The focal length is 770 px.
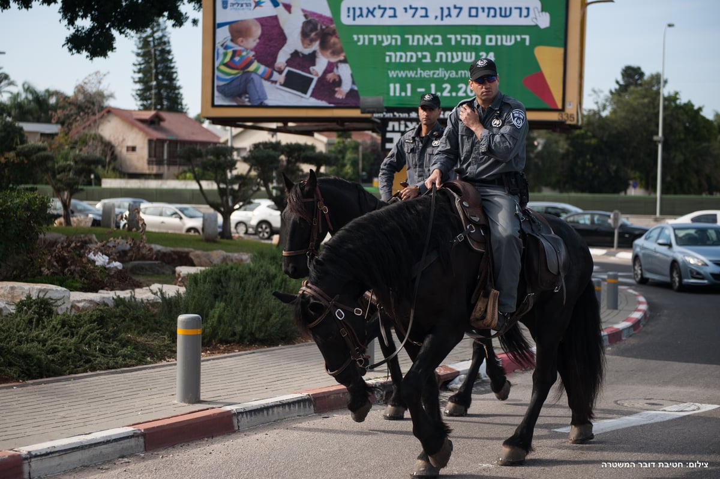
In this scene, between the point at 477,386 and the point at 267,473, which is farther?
the point at 477,386

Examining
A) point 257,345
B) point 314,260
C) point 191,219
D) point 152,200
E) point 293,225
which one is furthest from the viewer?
point 152,200

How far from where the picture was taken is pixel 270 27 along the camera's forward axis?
18000 millimetres

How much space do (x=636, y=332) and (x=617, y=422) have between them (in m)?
6.11

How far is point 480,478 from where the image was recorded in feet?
16.1

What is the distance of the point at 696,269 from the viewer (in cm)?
1672

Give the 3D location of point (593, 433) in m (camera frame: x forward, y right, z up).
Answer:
(5.86, 1.78, -1.48)

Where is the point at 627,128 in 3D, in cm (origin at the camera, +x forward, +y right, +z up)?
(6394, 2230, 924)

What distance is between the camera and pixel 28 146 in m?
22.3

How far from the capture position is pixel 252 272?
10.7m

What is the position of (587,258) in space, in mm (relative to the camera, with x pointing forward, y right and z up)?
(6129, 1816, -151)

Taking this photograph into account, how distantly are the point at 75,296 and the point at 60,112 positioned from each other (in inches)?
2226

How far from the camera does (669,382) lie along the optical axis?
8203 mm

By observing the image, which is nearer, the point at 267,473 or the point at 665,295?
the point at 267,473

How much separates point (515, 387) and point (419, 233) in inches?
150

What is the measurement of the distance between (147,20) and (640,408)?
42.7ft

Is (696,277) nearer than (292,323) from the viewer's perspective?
No

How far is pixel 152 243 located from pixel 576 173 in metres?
55.1

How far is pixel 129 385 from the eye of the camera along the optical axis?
698 centimetres

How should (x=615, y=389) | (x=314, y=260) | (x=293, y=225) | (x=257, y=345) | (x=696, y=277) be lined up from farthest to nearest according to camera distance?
(x=696, y=277)
(x=257, y=345)
(x=615, y=389)
(x=293, y=225)
(x=314, y=260)

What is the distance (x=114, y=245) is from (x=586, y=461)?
911 cm

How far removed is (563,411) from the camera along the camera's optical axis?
22.7 feet

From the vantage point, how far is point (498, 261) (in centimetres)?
513
